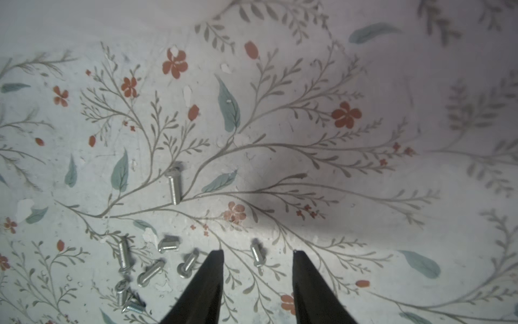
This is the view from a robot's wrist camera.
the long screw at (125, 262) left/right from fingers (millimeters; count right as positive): -105
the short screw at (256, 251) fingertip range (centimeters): 3
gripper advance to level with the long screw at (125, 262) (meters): 0.03
